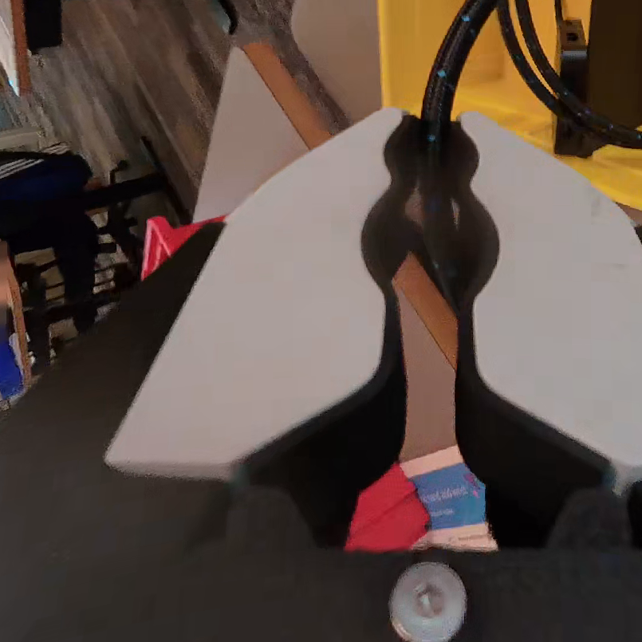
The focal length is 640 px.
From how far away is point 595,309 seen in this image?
0.258 ft

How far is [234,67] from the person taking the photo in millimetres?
650

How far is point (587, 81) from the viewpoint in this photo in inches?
11.17

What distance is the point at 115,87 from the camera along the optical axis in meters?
3.62

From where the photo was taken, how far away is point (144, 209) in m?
3.85

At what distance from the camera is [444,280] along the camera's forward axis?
0.458 ft

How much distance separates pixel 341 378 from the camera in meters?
0.08
